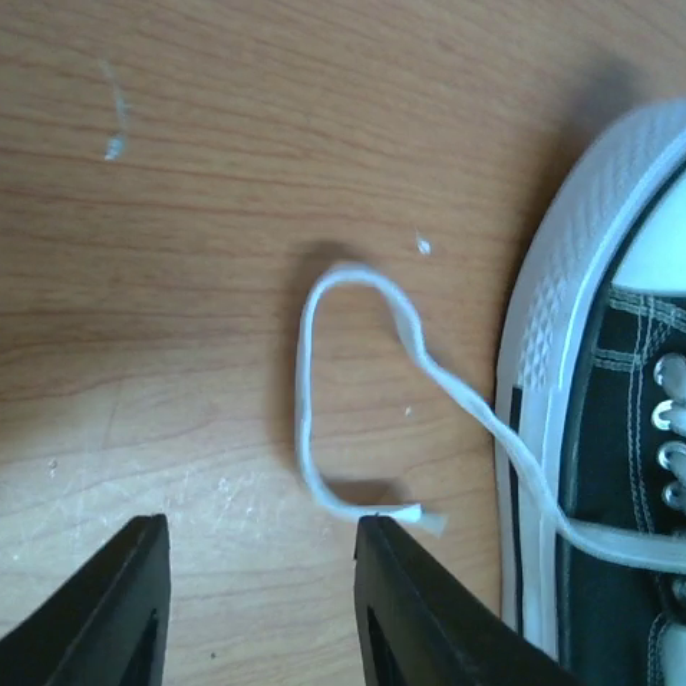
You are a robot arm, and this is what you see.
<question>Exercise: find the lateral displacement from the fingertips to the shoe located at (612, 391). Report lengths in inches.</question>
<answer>Approximately 4 in right.</answer>
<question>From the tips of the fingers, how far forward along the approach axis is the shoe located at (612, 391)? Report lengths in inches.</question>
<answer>About 3 in along the axis.</answer>
